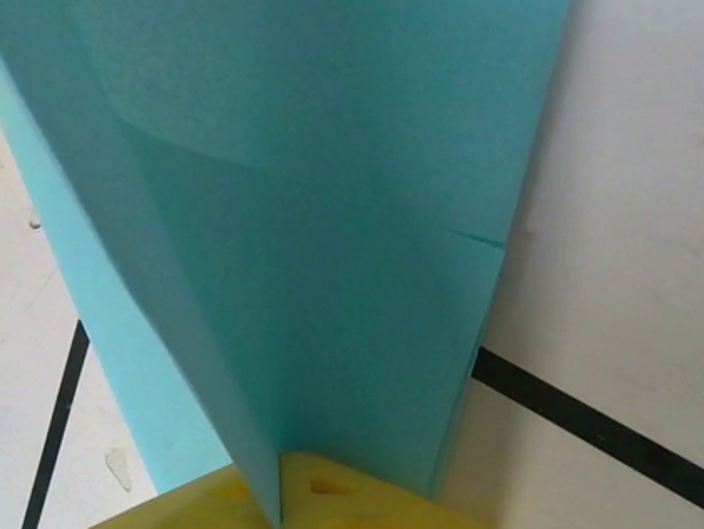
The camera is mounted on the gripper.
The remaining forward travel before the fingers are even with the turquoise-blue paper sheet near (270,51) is 1.6 centimetres.
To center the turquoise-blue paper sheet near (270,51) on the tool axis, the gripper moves 0.1 centimetres to the left and 5.7 centimetres up.
